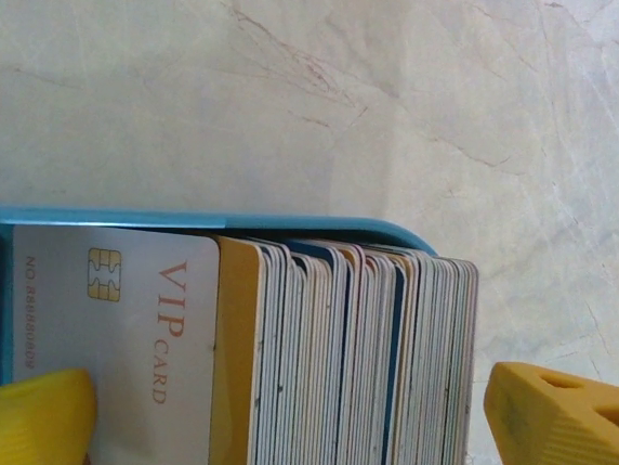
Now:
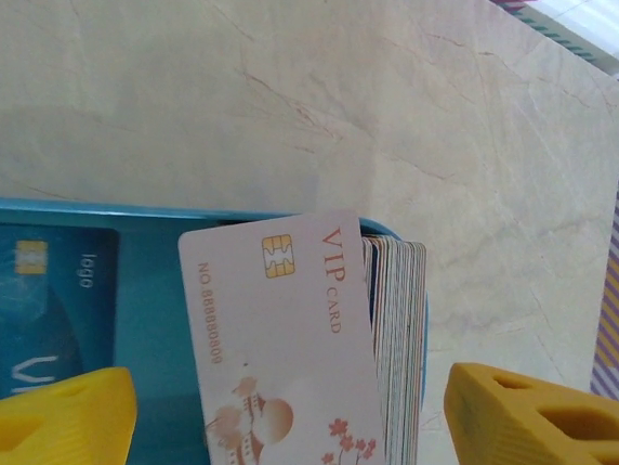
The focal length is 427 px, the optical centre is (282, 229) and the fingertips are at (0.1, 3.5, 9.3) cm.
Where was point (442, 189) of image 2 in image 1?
[490, 179]
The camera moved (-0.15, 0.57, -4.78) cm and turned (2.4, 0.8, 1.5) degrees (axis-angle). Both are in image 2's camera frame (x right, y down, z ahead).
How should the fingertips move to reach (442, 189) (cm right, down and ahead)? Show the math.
Match in image 1: (490, 179)
Lens distortion: small
Corrected for the turn = (490, 179) rotated by (-2.4, -0.8, -1.5) degrees = (481, 192)
Disparity in x = 481 - 442 = 39 px
Pixels from centre = 481 - 282 = 199 px
Depth = (focal length * move right - pixels from centre * move ahead) / disparity = (427 * (-0.15) - 199 * (-4.78)) / 39 = (-64.05 - (-951.22)) / 39 = 887.17 / 39 = 22.7 cm
Right of the camera = (x - centre x) * depth / focal length = (442 - 282) * 22.7 / 427 = 8.5 cm
Down from the camera = (y - centre y) * depth / focal length = (189 - 229) * 22.7 / 427 = -2.1 cm
From the fingertips = (right, down, depth) - fingertips = (8.5, -2.1, 22.7) - (0.1, 3.5, 9.3) = (8.4, -5.6, 13.4) cm
Between the fingers? no
